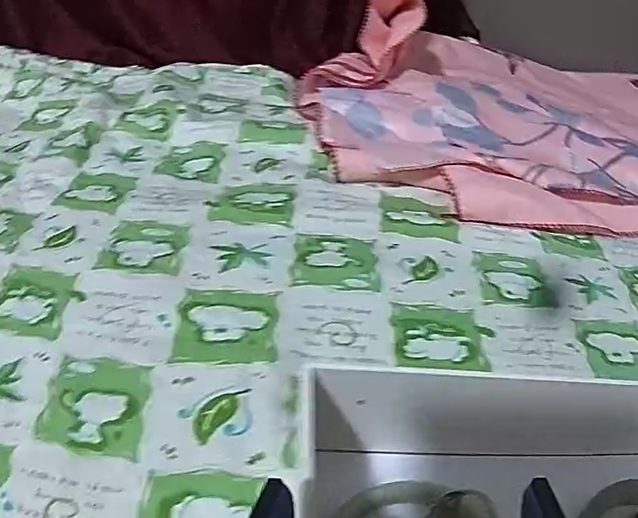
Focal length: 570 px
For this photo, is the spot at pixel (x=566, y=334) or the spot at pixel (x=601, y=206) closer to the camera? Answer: spot at pixel (x=566, y=334)
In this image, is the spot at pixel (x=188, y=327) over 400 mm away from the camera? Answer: No
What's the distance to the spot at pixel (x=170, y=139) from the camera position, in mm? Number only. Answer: 364
